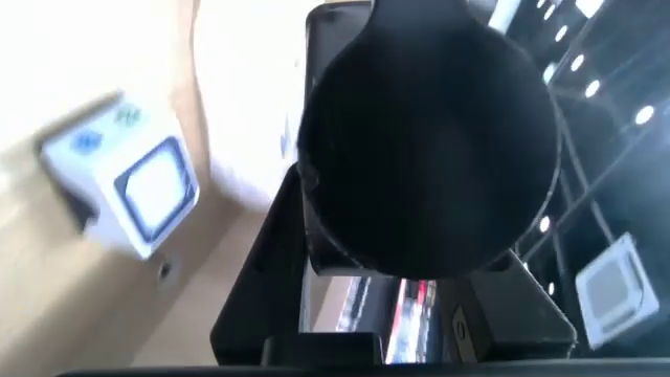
The distance of the white barcode scanner near x=137, y=194 from point x=104, y=65 is about 11.4 cm.
The camera sees the white barcode scanner near x=137, y=194 at a depth of 29.8 cm.
The camera's distance to point x=70, y=292 comes out to 35.2 cm.
From where the picture was taken, point x=121, y=105 is about 29.6 cm away.
